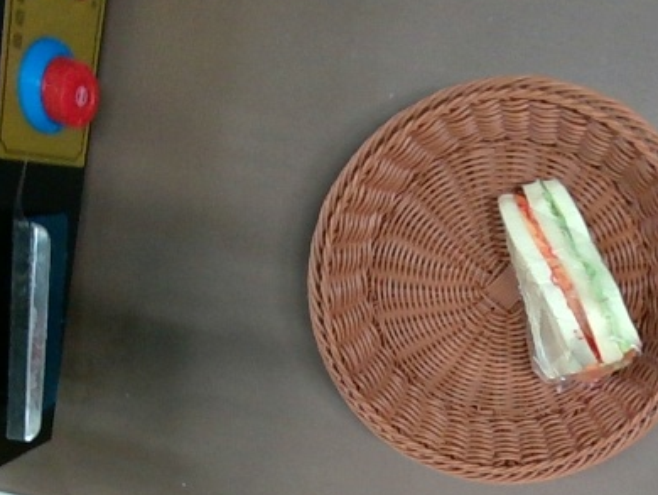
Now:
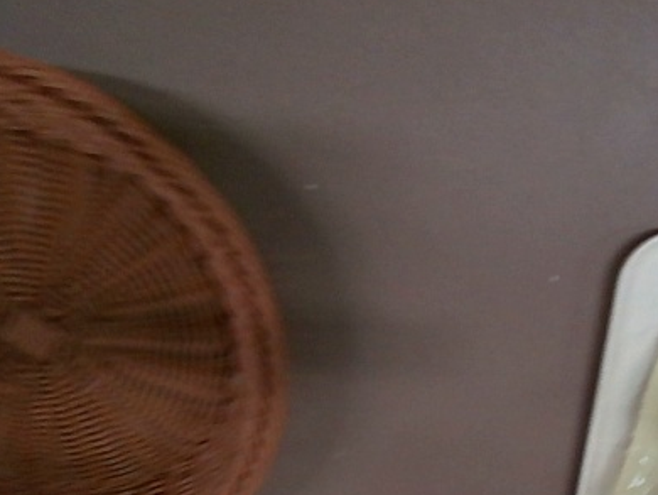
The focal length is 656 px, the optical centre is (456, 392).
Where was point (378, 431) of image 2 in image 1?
out of view
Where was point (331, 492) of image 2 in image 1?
out of view
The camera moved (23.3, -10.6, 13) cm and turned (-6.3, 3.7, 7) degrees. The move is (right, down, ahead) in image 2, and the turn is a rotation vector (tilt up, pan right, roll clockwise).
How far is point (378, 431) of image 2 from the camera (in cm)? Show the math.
Same point in image 1: out of view, so can't triangulate
Depth by eye ≈ 42.2 cm
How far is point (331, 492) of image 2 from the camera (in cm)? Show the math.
Same point in image 1: out of view, so can't triangulate
Depth by eye ≈ 43.9 cm
